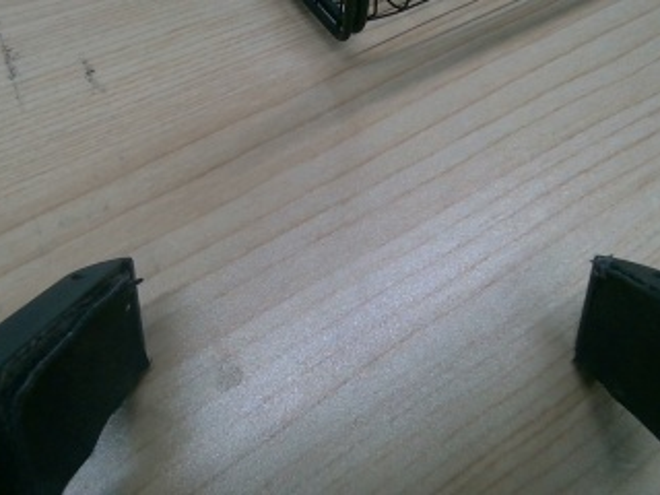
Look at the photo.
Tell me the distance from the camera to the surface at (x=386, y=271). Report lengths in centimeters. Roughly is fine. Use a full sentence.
From the lens, the surface at (x=386, y=271) is about 11cm away.

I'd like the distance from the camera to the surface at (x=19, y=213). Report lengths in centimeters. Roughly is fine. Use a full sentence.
The photo places the surface at (x=19, y=213) at a depth of 11cm.

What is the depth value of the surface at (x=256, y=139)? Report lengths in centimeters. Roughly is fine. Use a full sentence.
Seen from the camera, the surface at (x=256, y=139) lies at a depth of 12cm.

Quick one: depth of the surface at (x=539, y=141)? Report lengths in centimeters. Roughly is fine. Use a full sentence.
Relative to the camera, the surface at (x=539, y=141) sits at a depth of 13cm.

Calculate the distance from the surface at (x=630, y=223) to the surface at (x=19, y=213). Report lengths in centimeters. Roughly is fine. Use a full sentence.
A straight line from the surface at (x=630, y=223) to the surface at (x=19, y=213) would be 15cm long.

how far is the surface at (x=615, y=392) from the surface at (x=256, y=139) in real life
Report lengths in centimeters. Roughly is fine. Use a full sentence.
A straight line from the surface at (x=256, y=139) to the surface at (x=615, y=392) would be 10cm long.

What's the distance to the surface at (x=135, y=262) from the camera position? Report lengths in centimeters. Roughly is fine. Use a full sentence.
From where the picture was taken, the surface at (x=135, y=262) is about 11cm away.

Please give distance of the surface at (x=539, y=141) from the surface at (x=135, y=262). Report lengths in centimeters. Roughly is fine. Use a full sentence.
The distance separating the surface at (x=539, y=141) and the surface at (x=135, y=262) is roughly 11cm.

